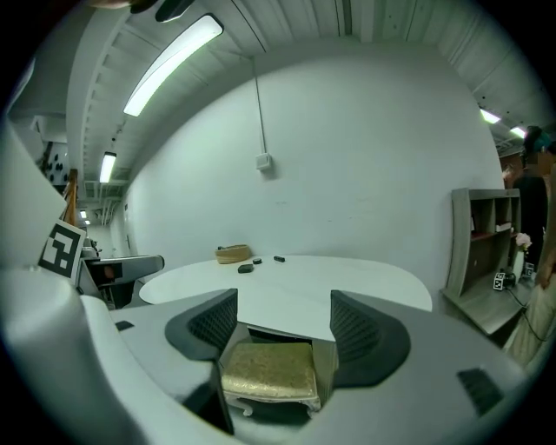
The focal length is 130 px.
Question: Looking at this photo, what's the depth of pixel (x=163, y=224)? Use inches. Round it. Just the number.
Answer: 51

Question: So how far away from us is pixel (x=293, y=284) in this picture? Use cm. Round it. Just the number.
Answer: 43

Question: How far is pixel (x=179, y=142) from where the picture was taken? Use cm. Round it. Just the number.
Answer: 109

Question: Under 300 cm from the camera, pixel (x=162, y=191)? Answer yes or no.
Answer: yes

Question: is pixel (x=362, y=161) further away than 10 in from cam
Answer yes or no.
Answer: yes

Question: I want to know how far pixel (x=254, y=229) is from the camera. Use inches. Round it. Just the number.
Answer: 33

